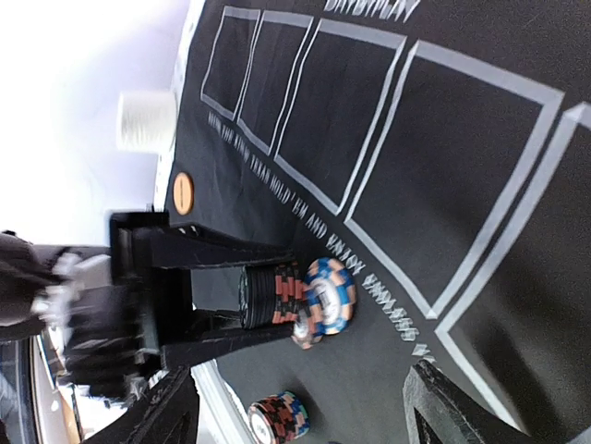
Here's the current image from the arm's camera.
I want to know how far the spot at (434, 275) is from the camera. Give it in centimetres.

11.9

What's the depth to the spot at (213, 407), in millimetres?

383

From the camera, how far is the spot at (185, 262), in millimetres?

153

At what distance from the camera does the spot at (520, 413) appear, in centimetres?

8.1

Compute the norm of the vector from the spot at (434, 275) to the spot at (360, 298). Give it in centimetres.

4.8

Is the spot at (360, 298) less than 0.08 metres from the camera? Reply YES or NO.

NO

